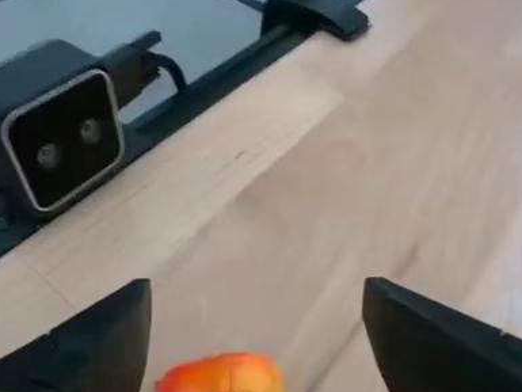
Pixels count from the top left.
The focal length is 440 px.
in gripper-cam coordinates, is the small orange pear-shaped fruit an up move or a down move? Down
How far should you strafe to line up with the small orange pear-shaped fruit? Left by 8 millimetres
